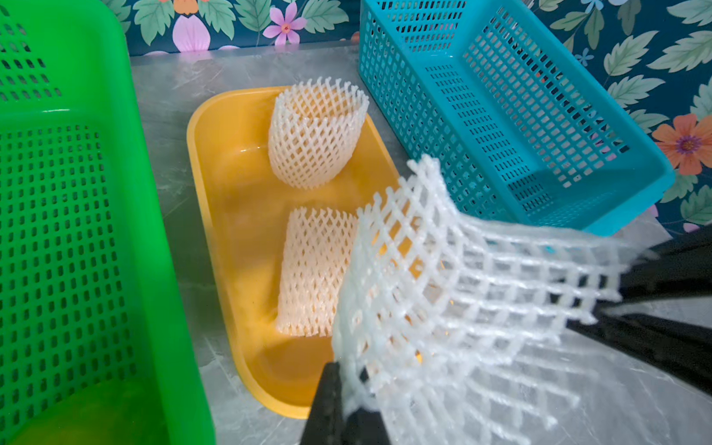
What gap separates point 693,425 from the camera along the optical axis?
332 mm

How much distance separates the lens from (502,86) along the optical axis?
1.452ft

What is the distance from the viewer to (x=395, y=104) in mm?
339

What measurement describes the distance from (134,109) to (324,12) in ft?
1.05

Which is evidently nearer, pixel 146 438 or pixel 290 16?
pixel 146 438

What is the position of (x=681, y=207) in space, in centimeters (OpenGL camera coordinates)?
(54.5, 2.4, -49.9)

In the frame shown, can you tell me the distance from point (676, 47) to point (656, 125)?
10.8 cm

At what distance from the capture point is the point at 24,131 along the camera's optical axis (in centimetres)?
24.3

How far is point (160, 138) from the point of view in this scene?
11.16 inches

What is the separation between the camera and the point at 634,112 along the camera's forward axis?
0.50 meters

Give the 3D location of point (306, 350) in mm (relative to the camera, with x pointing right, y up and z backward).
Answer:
(-41, -97, -240)

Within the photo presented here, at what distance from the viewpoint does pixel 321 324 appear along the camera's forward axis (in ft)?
0.76

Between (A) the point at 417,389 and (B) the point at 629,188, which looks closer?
(A) the point at 417,389

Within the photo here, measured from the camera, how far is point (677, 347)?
0.323 ft

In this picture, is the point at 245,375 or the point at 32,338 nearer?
the point at 245,375

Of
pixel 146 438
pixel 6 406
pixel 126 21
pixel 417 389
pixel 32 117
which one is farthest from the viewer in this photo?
pixel 126 21

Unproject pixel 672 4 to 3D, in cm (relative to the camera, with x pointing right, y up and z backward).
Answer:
(46.3, 30.0, -42.6)

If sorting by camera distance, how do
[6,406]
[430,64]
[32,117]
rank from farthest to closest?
[430,64] > [32,117] > [6,406]

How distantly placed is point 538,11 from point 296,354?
715 millimetres

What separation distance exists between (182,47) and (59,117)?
160 mm

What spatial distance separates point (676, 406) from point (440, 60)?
0.51 m

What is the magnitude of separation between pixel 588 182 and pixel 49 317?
1.827ft

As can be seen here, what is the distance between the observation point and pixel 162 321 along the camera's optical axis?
13.8 centimetres
